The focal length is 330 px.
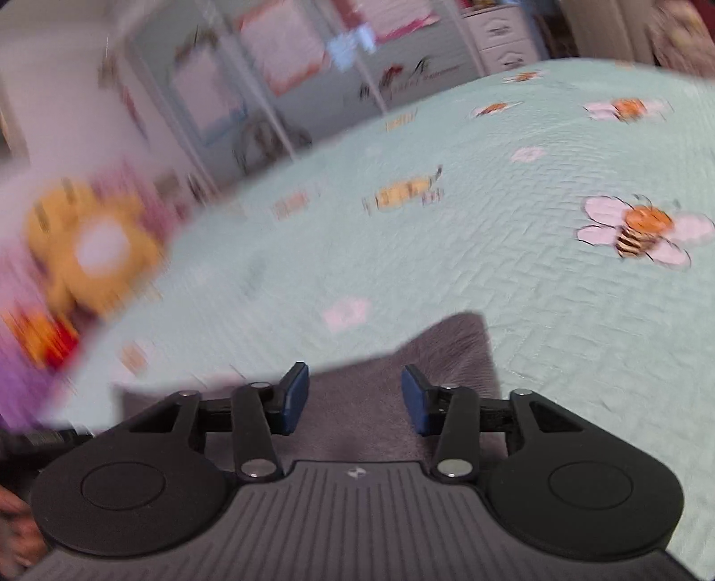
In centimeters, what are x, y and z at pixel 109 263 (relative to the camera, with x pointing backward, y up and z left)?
(-91.2, 10.5, 86.5)

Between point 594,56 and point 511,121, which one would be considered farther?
point 594,56

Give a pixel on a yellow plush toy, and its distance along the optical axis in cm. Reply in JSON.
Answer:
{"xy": [93, 250], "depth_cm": 88.6}

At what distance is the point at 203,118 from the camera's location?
187.8 cm

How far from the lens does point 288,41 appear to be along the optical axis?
5.141ft

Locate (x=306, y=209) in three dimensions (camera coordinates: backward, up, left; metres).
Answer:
(-0.648, 0.167, 0.106)

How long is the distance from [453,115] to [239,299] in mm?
662

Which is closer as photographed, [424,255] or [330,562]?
[330,562]

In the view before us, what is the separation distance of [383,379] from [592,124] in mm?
538

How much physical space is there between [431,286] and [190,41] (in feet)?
7.79

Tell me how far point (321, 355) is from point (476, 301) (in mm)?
146

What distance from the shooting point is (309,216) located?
0.61 meters

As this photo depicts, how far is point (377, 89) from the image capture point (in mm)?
1737

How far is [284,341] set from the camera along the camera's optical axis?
0.35m

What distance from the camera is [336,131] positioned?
192.9cm

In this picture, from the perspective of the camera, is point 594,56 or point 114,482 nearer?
point 114,482

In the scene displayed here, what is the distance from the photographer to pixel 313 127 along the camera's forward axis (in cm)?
192.3

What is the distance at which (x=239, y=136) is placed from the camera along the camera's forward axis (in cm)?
196.3
